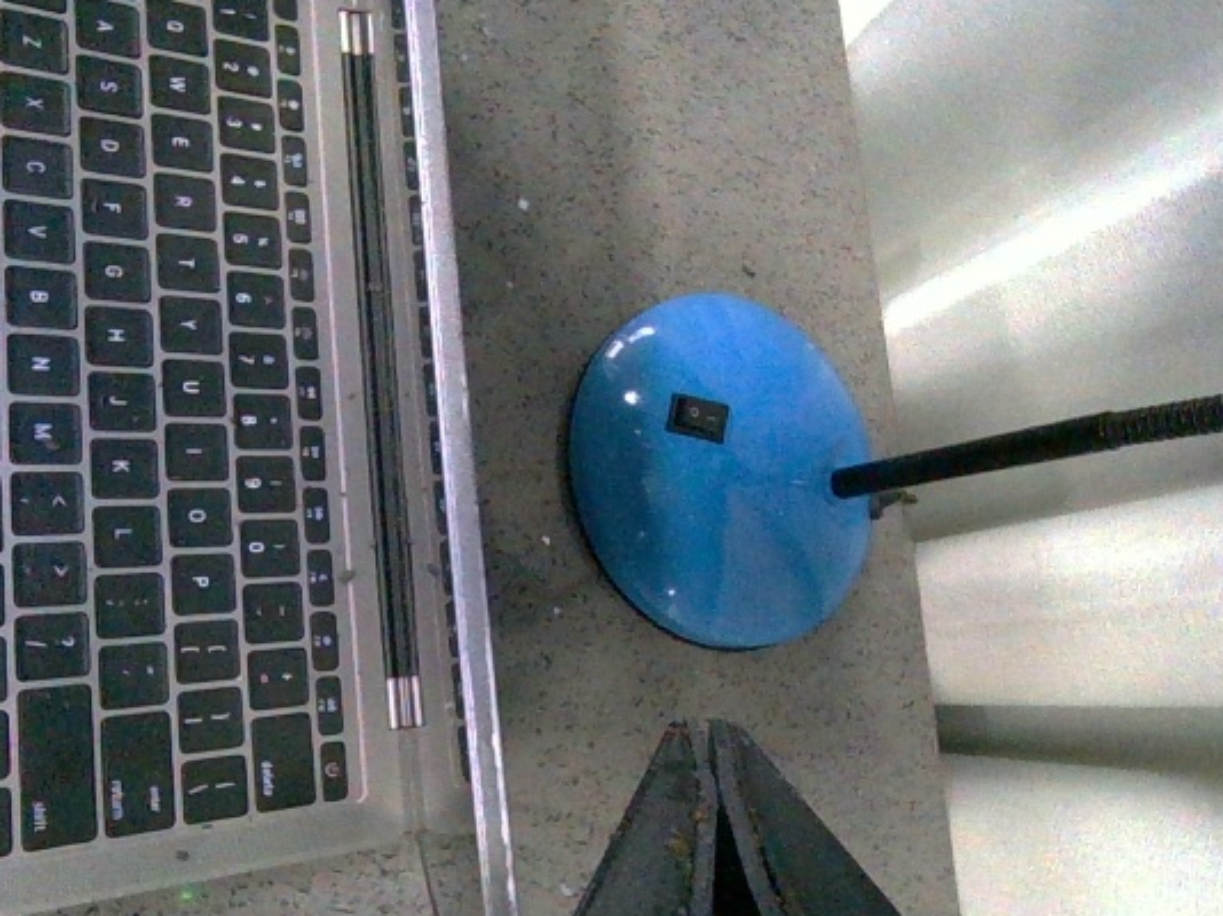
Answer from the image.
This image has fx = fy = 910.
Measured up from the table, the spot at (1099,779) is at 60 mm.
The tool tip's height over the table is 202 mm.
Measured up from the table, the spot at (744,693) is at 0 mm.
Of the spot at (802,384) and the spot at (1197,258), the spot at (802,384) is lower.
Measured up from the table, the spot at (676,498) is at 23 mm.
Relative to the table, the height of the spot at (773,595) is 17 mm.
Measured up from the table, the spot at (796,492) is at 28 mm.
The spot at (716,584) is 17 mm above the table.
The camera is 288 mm above the table.
